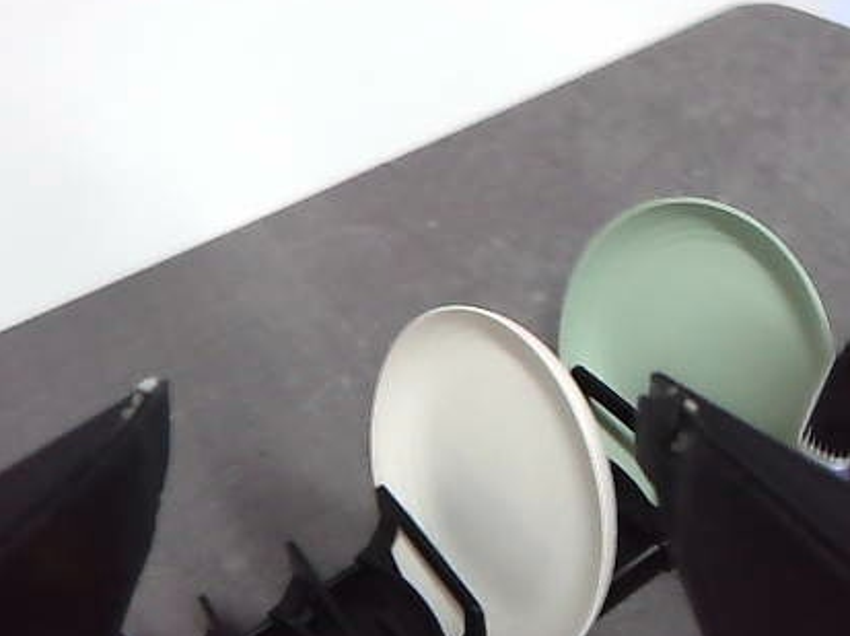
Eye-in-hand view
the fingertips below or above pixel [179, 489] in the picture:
above
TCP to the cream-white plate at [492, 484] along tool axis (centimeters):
33.9
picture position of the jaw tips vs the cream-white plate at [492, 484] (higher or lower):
higher
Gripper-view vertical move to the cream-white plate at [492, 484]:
down
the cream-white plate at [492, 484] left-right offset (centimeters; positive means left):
-5.0
